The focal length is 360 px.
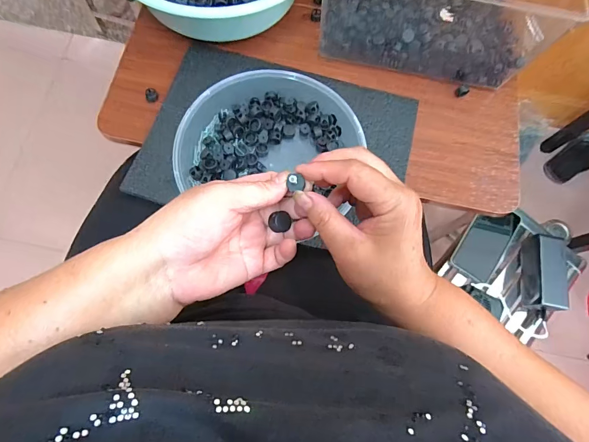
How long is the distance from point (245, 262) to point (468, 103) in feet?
1.517

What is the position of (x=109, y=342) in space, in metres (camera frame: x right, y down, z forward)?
(-0.087, 0.057, 0.164)

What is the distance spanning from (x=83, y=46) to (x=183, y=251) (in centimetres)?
140.7

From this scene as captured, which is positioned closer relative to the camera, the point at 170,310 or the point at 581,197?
the point at 170,310

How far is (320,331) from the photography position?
7.73 inches

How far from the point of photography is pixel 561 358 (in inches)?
39.13

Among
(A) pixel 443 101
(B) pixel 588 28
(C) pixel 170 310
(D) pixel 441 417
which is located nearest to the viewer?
(D) pixel 441 417

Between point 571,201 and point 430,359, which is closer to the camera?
point 430,359

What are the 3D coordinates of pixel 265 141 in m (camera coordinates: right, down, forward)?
(-0.040, -0.105, 0.471)

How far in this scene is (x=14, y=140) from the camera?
3.378 ft

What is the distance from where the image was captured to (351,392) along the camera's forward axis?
152 mm

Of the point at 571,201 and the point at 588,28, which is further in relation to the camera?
the point at 571,201

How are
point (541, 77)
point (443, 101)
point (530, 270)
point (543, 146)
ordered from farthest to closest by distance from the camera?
1. point (543, 146)
2. point (541, 77)
3. point (530, 270)
4. point (443, 101)

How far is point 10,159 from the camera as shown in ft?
3.290

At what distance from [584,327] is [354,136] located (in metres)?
0.973

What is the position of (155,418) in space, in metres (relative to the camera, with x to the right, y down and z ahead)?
(-0.051, 0.072, 0.127)

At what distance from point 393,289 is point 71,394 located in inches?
7.43

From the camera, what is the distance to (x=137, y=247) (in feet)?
0.716

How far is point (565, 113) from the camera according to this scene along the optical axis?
1.159m

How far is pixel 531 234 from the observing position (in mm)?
715

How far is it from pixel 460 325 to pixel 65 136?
122.6cm

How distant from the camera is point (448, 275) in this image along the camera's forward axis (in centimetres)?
70.0

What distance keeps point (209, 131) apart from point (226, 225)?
276 millimetres
